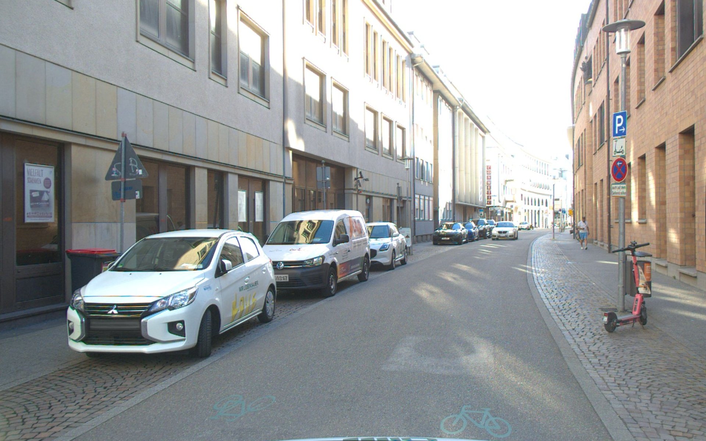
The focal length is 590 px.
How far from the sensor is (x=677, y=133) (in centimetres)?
1518

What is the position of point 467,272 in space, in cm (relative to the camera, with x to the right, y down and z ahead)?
(311, 150, 1698)

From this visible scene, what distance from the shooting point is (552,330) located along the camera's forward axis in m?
8.37

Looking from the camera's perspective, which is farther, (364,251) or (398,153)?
(398,153)

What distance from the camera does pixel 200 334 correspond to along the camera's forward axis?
22.7 feet

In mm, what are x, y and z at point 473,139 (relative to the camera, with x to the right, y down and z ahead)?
(12614, -8128, 65344)

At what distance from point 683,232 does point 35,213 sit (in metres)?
14.2

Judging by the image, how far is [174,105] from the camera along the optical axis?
13.0m

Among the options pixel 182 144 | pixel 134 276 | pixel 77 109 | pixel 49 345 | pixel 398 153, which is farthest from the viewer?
pixel 398 153

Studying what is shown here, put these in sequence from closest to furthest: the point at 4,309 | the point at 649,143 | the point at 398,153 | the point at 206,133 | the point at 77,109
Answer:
the point at 4,309 < the point at 77,109 < the point at 206,133 < the point at 649,143 < the point at 398,153

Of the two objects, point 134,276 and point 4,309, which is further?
point 4,309

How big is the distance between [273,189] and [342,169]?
29.2 ft

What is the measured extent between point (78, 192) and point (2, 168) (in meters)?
1.46

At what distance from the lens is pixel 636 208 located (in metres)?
21.3

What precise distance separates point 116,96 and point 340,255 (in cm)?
541

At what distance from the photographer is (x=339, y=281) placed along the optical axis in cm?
1299

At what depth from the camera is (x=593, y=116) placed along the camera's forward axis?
35.4 m

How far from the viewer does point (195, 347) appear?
6.79 m

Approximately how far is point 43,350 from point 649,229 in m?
17.5

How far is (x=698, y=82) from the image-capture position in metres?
13.2

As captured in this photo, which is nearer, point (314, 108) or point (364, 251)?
point (364, 251)

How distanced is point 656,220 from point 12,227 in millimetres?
16713

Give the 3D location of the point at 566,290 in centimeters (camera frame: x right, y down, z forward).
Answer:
(463, 155, 1322)
